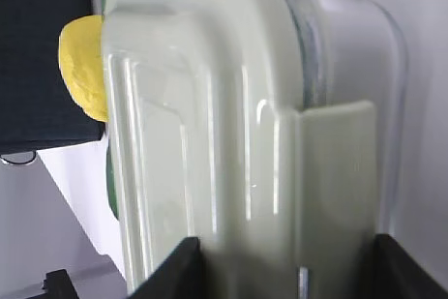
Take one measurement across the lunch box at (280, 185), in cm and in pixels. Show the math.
Actual size ≈ 8.7 cm
Edges: (116, 185), (396, 185)
Apparent size = 396 − 116 = 280 px
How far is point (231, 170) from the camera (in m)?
0.099
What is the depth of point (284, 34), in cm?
8.9
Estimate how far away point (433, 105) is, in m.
0.126
